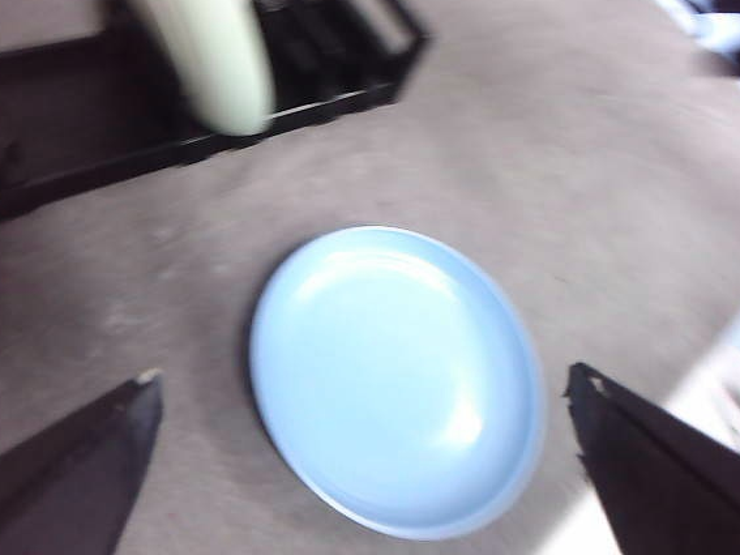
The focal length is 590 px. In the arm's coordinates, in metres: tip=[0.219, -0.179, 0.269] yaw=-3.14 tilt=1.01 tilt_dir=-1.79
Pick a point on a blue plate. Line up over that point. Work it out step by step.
Blue plate: pixel (396, 379)
Where the gripper would land: (215, 553)
Gap right in the picture ≈ 0.103 m
Gap up in the picture ≈ 0.106 m
Picture right, in the arm's axes = (cos(yaw), sin(yaw)) = (cos(-3.14), sin(-3.14)) = (-1.000, -0.002)
Picture up, in the arm's axes = (-sin(yaw), cos(yaw)) = (0.002, -1.000)
Move = gap right * picture right + gap up * picture up = 0.103 * (-1.000, -0.002) + 0.106 * (0.002, -1.000) = (-0.103, -0.106) m
Goal = tip + move = (0.219, -0.179) + (-0.103, -0.106) = (0.116, -0.285) m
Distance to move = sqrt((-0.103)^2 + (-0.106)^2) = 0.148 m
Already lined up (within 0.02 m)? 0.148 >= 0.02, so no
